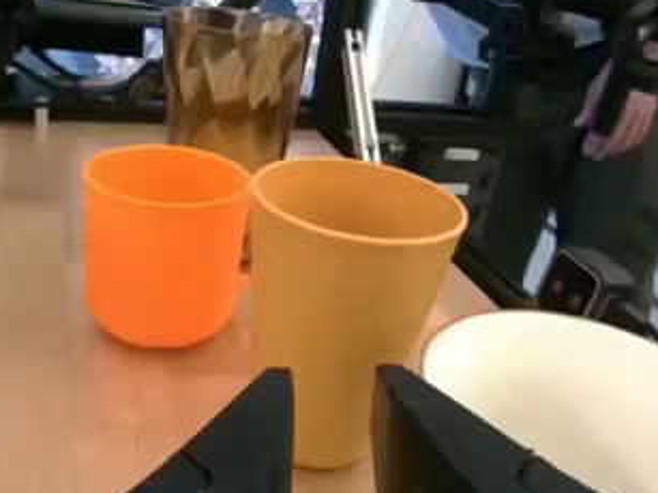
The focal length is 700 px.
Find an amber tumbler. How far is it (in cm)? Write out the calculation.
Pixel: (234, 48)
Edges: (165, 74), (298, 99)
Size in pixels = sqrt((298 - 165)^2 + (99 - 74)^2) = 135 px
Real size ≈ 8.4 cm
Distance = focal length * real size / size in pixels = 700 * 8.4 / 135 = 43.6 cm
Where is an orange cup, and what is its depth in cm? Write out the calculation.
Pixel: (153, 292)
Edges: (166, 146), (166, 346)
Size in pixels = 346 - 146 = 200 px
Real size ≈ 10.4 cm
Distance = focal length * real size / size in pixels = 700 * 10.4 / 200 = 36.4 cm
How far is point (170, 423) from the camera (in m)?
0.32
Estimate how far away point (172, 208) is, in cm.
32.0
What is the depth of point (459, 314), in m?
0.42
